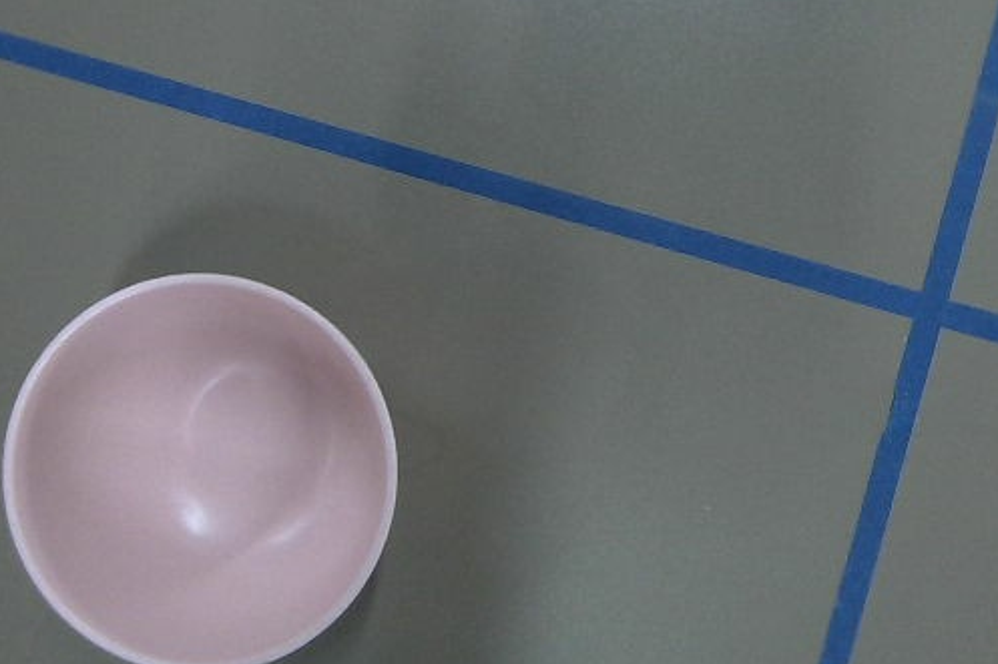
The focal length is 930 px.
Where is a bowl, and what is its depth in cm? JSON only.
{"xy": [195, 468], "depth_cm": 32.9}
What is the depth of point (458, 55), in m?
0.35
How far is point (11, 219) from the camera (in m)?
0.35
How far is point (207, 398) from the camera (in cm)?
33.3
